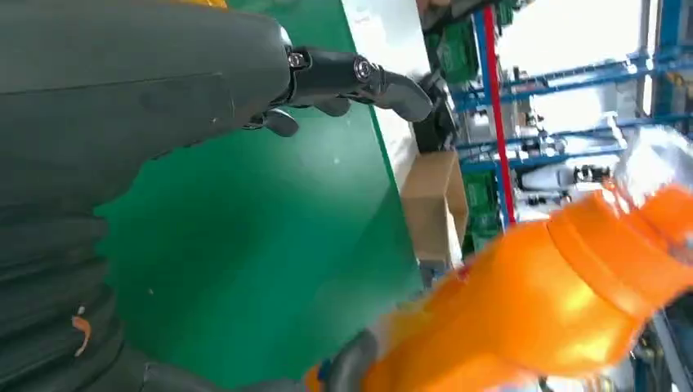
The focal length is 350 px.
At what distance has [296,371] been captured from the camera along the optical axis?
19.39 inches

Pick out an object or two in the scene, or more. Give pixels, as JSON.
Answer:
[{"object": "raised bottle", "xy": [547, 310]}]

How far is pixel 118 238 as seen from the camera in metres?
0.284
